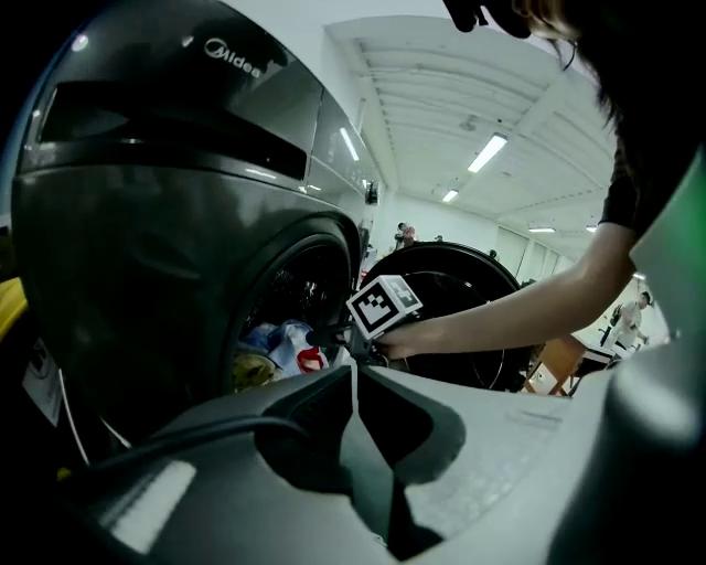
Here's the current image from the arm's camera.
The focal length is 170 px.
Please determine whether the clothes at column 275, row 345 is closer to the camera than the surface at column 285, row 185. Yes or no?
No

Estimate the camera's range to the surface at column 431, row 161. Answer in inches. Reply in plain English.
The camera is separated from the surface at column 431, row 161 by 117.4 inches.

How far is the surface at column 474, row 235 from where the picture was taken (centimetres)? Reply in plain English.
The range from the camera to the surface at column 474, row 235 is 488.3 centimetres.

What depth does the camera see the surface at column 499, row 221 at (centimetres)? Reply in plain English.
Relative to the camera, the surface at column 499, row 221 sits at a depth of 458.3 centimetres.

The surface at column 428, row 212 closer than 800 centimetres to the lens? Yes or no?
Yes

